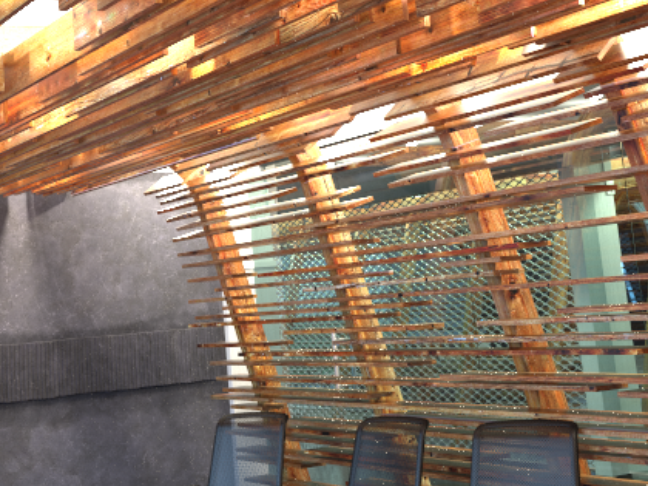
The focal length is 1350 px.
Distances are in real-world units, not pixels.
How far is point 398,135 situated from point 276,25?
8.37 feet

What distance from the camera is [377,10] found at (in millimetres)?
5262

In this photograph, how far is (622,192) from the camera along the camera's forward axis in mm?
8012

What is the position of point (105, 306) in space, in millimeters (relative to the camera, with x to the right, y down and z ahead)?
(-1835, 517, 11586)

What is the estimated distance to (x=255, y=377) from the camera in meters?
10.1

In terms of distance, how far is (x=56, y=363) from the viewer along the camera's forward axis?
11321 mm

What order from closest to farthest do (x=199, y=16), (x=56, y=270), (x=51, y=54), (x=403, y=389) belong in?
1. (x=199, y=16)
2. (x=51, y=54)
3. (x=403, y=389)
4. (x=56, y=270)

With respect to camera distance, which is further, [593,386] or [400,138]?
[400,138]

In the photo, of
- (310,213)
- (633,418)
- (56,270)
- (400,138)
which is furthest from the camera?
(56,270)

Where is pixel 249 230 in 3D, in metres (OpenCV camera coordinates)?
(-0.67, -0.12, 12.21)

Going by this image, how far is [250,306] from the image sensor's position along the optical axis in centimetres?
969

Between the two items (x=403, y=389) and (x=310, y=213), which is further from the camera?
(x=403, y=389)

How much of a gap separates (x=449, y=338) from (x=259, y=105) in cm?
173

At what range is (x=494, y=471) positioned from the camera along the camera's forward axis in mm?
7140

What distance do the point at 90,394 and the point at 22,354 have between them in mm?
679

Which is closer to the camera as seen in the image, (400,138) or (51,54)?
(51,54)

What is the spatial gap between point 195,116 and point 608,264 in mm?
2643

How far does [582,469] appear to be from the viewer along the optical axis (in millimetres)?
7642

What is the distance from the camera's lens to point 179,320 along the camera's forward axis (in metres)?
11.9

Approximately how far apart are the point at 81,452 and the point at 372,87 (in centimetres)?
571

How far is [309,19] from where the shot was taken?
5.18 metres

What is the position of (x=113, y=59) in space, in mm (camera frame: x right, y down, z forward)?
(-845, -730, 5377)

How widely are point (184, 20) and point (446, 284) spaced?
204 inches
